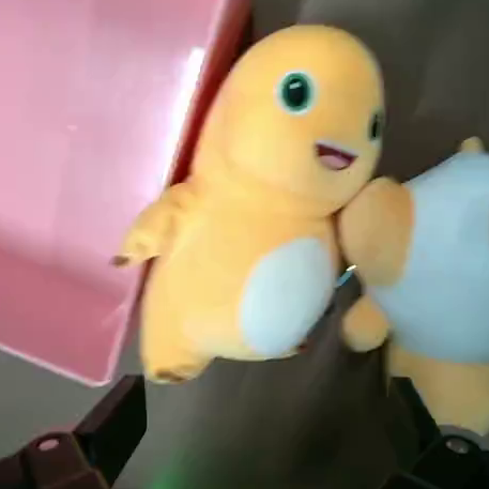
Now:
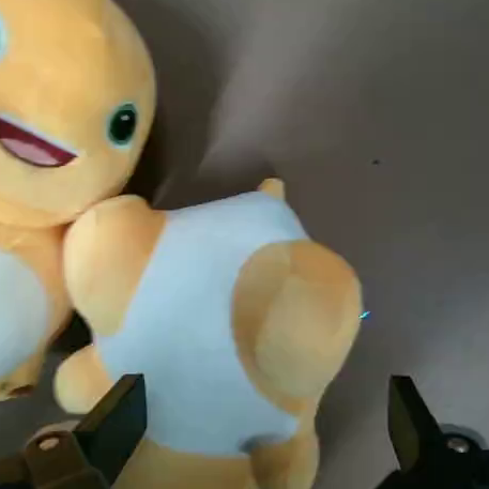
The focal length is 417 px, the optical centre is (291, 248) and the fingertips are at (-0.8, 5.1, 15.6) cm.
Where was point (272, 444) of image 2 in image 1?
out of view
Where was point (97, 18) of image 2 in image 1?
[361, 55]
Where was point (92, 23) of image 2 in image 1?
[360, 59]
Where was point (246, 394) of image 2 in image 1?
out of view
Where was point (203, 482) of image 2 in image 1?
[481, 385]
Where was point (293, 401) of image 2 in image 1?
out of view
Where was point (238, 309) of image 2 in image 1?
out of view
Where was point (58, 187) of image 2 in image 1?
[345, 183]
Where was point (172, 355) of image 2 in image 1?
[449, 287]
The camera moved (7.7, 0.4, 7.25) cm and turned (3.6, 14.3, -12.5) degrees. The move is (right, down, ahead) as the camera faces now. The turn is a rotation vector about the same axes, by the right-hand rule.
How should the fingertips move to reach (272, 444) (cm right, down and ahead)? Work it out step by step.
In image 1: out of view, so can't triangulate
Depth by eye ~ 20.1 cm
Right of the camera = (x - centre x) * depth / focal length = (272 - 291) * 20.1 / 417 = -0.9 cm
Down from the camera = (y - centre y) * depth / focal length = (444 - 248) * 20.1 / 417 = 9.4 cm
From the fingertips = (right, down, depth) - fingertips = (-0.9, 9.4, 20.1) - (-0.8, 5.1, 15.6) = (-0.1, 4.3, 4.5) cm
Between the fingers? no
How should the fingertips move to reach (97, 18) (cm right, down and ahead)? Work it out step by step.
In image 1: (361, 55)
Lens distortion: small
Without the rotation = (361, 55) rotated by (-3.6, -14.3, 12.5) degrees = (292, 97)
Disparity in x = 292 - 97 = 195 px
Pixels from centre = 292 - 291 = 1 px
Depth = (focal length * move right - pixels from centre * move ahead) / disparity = (417 * 7.7 - 1 * 7.25) / 195 = (3210.9 - 7.25) / 195 = 3203.65 / 195 = 16.4 cm
Right of the camera ~ -7.7 cm
Down from the camera ~ -9.2 cm
From the fingertips = (right, down, depth) - fingertips = (-7.7, -9.2, 16.4) - (-0.8, 5.1, 15.6) = (-6.9, -14.3, 0.8) cm
Between the fingers? no
